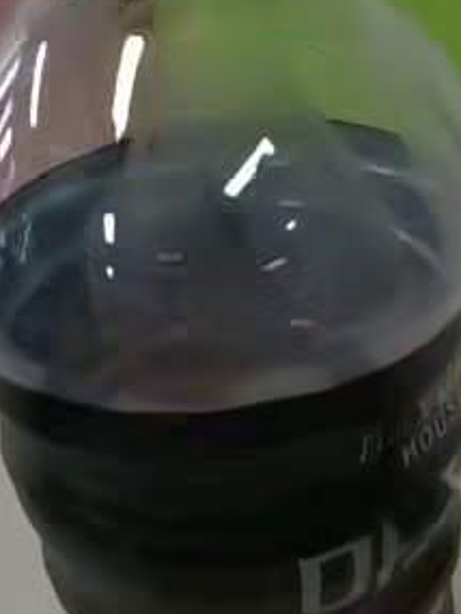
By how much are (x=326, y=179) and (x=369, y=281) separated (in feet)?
0.037

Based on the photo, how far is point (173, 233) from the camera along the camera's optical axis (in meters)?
0.084

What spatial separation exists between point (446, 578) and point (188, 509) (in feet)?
0.189

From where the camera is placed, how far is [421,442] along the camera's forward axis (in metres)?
0.101

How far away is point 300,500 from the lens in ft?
0.309

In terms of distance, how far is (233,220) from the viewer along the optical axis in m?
0.085

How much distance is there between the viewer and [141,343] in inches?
3.39

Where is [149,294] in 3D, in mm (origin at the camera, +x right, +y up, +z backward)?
(-8, 1, -85)

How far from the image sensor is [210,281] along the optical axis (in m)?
0.084

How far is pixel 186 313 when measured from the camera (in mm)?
85

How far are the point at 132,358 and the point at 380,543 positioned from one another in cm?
4.1

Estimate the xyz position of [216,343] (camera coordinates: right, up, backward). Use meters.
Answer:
(-0.001, -0.004, -0.085)

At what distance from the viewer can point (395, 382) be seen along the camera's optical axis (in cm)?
9.1

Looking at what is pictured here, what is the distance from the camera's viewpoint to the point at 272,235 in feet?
0.281

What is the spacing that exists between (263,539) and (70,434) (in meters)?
0.025

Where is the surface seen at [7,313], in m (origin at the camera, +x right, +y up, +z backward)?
(-0.024, -0.001, -0.091)
